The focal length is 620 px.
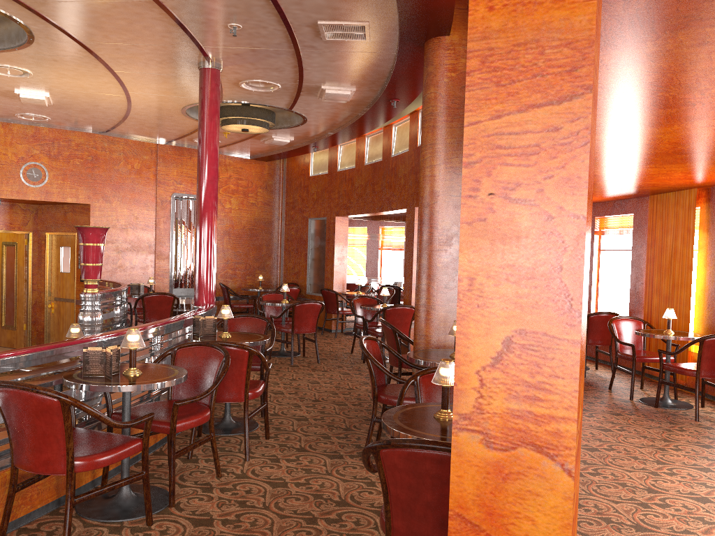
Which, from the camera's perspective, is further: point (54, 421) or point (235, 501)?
point (235, 501)

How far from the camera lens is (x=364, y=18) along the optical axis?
4.71 metres

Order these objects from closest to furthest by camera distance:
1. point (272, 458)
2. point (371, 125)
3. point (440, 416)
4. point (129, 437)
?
point (440, 416) → point (129, 437) → point (272, 458) → point (371, 125)

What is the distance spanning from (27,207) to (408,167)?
641 cm

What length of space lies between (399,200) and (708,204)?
3.81 metres

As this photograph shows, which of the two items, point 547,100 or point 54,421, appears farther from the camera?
point 54,421

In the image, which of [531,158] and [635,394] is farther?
[635,394]

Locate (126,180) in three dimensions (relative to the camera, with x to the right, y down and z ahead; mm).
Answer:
(-3774, -1569, 10095)

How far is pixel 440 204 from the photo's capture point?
4931 mm

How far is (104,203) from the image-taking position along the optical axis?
9856 mm

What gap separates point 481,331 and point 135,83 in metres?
6.49

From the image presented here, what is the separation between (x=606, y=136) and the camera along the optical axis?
412 cm

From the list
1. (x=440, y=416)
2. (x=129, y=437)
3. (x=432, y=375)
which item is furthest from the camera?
(x=432, y=375)

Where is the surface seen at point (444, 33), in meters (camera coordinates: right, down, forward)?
(0.68, -1.90, 4.83)

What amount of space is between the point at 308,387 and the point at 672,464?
3438 mm

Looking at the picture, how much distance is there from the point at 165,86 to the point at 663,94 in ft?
17.8

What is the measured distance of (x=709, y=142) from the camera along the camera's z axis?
4.19 m

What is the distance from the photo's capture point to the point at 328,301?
10.4m

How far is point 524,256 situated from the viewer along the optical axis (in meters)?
1.33

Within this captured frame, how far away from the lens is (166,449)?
433 cm

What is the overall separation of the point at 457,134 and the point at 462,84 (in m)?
0.39

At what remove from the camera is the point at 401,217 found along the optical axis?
38.7 feet

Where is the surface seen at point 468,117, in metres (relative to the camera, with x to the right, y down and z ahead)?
(0.25, -0.35, 1.37)
